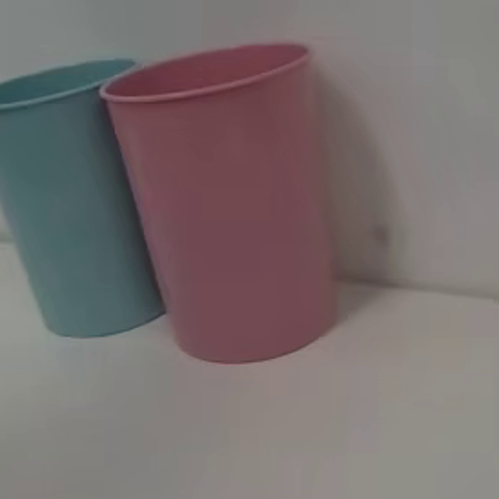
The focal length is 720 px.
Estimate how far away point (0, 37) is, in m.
0.761
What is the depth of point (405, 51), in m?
0.541
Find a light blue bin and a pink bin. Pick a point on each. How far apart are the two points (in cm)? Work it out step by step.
Light blue bin: at (53, 161), depth: about 58.2 cm
Pink bin: at (226, 177), depth: about 50.7 cm
Gap in the image plane: about 14.4 cm
Depth gap = 58.2 - 50.7 = 7.5 cm
Straight-line distance = sqrt(gap in the image plane^2 + depth gap^2) = sqrt(14.4^2 + 7.5^2) = 16.2 cm
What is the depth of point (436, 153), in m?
0.570
